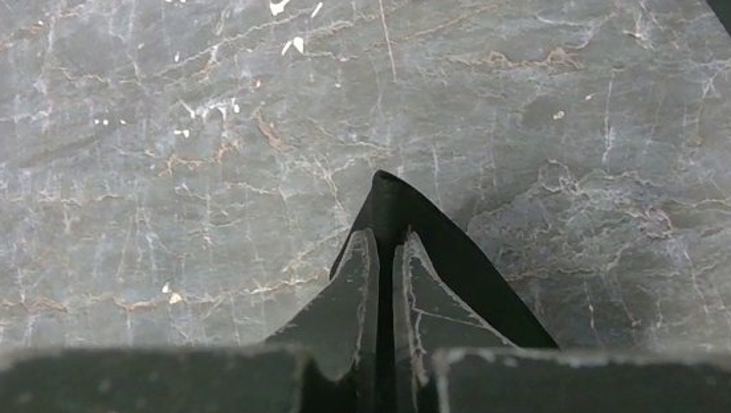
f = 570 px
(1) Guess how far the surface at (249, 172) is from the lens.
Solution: About 10.2 inches
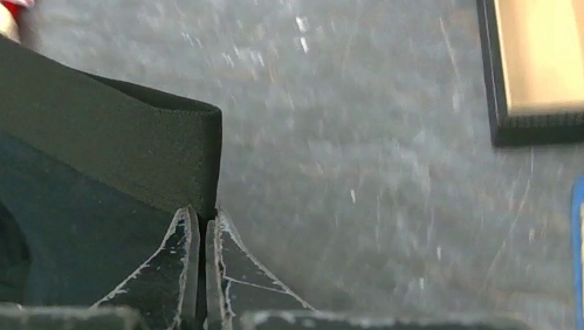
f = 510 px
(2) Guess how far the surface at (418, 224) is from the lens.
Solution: About 14.9 inches
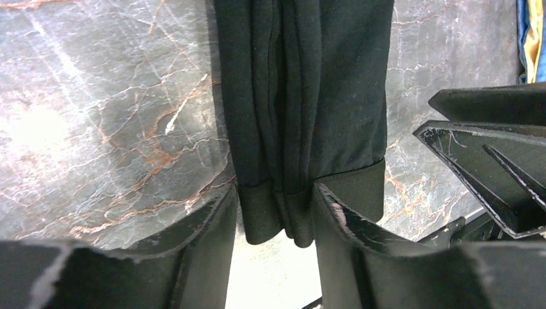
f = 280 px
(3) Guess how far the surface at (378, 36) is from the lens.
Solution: About 5.7 inches
